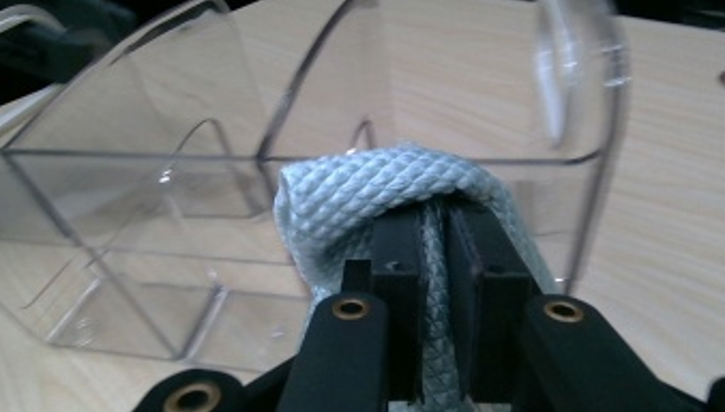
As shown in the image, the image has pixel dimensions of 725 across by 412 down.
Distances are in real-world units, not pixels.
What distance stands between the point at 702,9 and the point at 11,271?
248.3 centimetres

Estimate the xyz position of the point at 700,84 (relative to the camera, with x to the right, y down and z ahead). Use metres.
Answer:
(0.254, -0.091, 0.336)

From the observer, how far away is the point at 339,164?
0.094 m

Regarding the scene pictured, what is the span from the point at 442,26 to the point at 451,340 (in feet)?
1.486

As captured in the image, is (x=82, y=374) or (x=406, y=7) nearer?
(x=82, y=374)

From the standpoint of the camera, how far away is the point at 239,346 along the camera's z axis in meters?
0.223

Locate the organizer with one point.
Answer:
[144, 177]

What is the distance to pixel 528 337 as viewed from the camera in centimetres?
6.3

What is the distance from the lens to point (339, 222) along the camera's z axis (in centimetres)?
9.2

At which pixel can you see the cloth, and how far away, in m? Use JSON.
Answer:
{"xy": [380, 185], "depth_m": 0.091}

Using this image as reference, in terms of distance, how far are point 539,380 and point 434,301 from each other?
27 mm

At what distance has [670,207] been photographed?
0.820 ft

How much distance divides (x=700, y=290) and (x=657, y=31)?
306 mm

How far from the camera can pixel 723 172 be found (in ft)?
0.865

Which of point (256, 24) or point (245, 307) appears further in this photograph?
point (256, 24)

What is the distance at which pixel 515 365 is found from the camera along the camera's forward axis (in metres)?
0.071

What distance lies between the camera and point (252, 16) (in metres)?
0.577

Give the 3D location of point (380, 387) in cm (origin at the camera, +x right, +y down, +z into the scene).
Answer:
(0.2, 2.1, 5.3)

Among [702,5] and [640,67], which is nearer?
[640,67]
